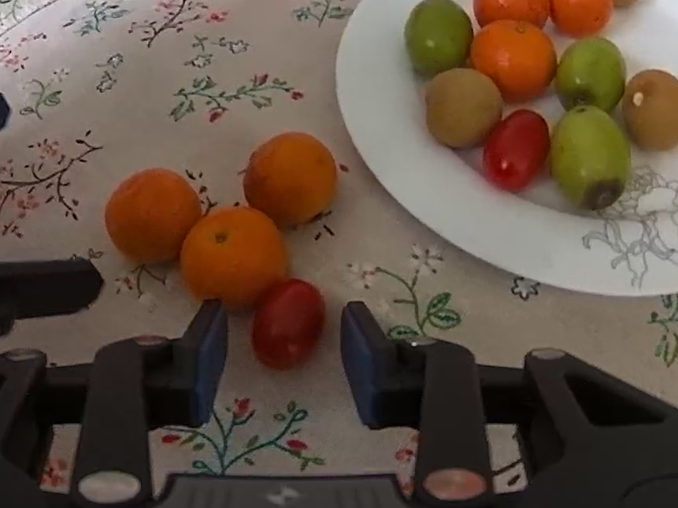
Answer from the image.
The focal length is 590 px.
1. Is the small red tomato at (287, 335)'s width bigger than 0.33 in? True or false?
True.
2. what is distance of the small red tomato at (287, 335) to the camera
Roughly 15.8 cm.
